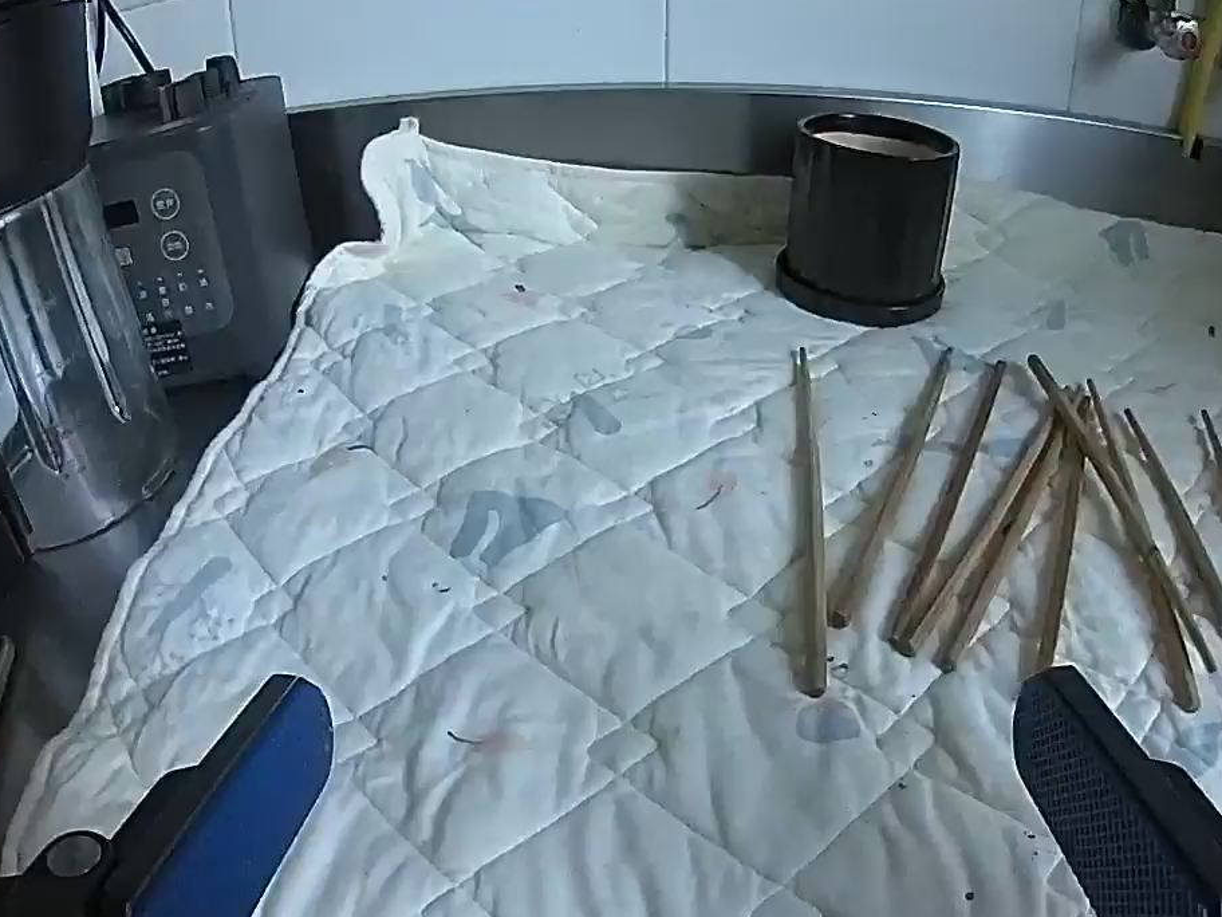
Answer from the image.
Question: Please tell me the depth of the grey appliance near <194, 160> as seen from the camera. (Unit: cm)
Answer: Roughly 37.1 centimetres.

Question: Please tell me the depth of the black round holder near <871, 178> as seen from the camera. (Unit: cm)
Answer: Roughly 45.6 centimetres.

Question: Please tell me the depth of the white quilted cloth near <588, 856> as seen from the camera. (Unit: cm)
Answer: Roughly 22.5 centimetres.

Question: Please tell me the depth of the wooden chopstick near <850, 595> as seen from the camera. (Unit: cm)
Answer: Roughly 31.3 centimetres.

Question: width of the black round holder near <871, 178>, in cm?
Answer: Close to 9.8 centimetres.

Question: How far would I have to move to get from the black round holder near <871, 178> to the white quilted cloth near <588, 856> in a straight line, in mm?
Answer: 387 millimetres or so.

